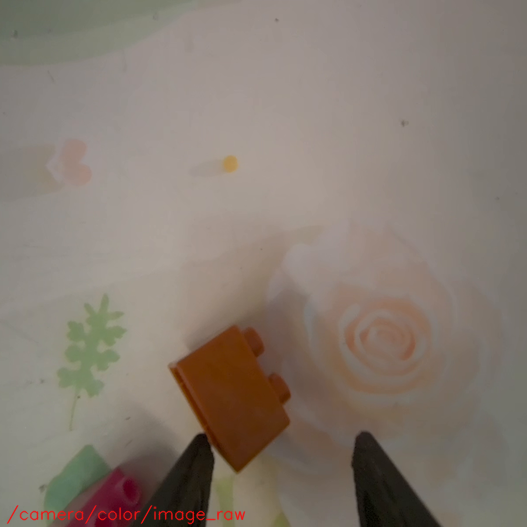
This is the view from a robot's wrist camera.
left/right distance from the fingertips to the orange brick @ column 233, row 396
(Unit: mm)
17 left
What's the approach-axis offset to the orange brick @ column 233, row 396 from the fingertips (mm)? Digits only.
9
